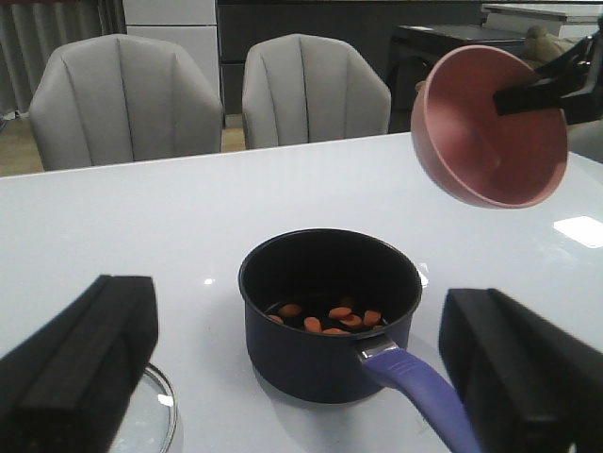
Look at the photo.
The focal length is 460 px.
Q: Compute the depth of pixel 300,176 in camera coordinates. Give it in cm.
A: 85.3 centimeters
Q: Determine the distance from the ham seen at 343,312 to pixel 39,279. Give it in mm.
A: 367 millimeters
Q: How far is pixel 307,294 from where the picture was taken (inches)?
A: 21.2 inches
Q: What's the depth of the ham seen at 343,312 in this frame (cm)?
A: 50.7 centimeters
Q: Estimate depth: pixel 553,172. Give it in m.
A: 0.355 meters
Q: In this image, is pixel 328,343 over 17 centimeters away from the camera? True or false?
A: true
